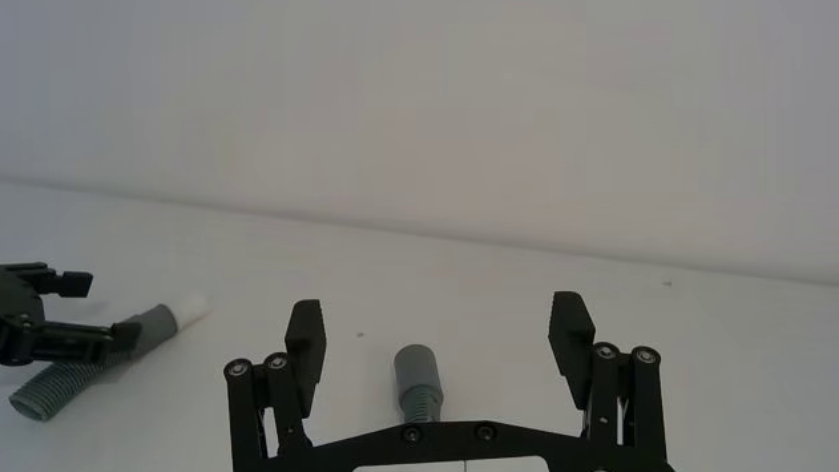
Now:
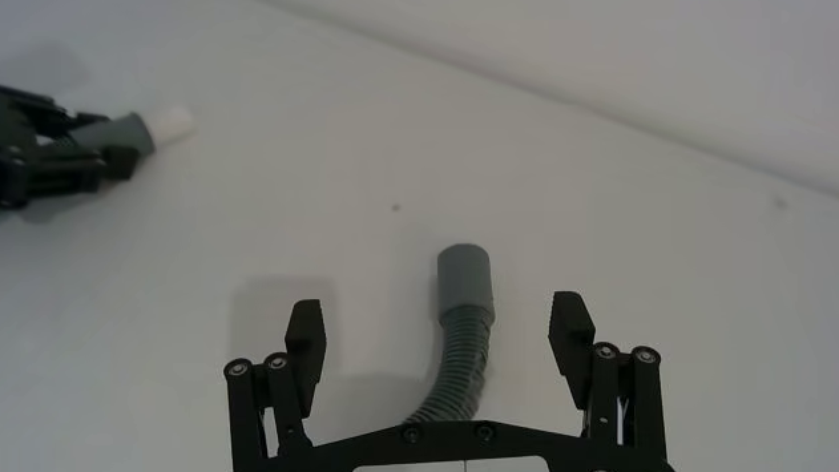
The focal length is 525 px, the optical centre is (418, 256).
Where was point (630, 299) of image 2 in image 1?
[545, 369]
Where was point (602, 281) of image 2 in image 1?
[520, 359]
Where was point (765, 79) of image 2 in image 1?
[611, 193]
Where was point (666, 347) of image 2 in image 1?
hidden
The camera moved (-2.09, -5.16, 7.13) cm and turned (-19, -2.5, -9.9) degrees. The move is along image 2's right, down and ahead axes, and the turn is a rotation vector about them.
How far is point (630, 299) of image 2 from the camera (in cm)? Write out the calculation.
In image 1: (545, 369)
Lens distortion: small
Corrected for the turn = (545, 369) rotated by (19, 2.5, 9.9) degrees = (560, 216)
Parallax in y = 216 - 299 = -83 px
Pixels from centre = 216 - 256 = -40 px
Depth = (focal length × move down - pixels from centre × move ahead) / parallax = (525 × (-5.16) - (-40) × 7.13) / (-83) = (-2709 - (-285.2)) / (-83) = -2423.8 / (-83) = 29.2 cm
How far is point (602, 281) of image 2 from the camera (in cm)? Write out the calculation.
In image 1: (520, 359)
Lens distortion: small
Corrected for the turn = (520, 359) rotated by (19, 2.5, 9.9) degrees = (538, 202)
Parallax in y = 202 - 281 = -79 px
Pixels from centre = 202 - 256 = -54 px
Depth = (focal length × move down - pixels from centre × move ahead) / parallax = (525 × (-5.16) - (-54) × 7.13) / (-79) = (-2709 - (-385.02)) / (-79) = -2323.98 / (-79) = 29.4 cm
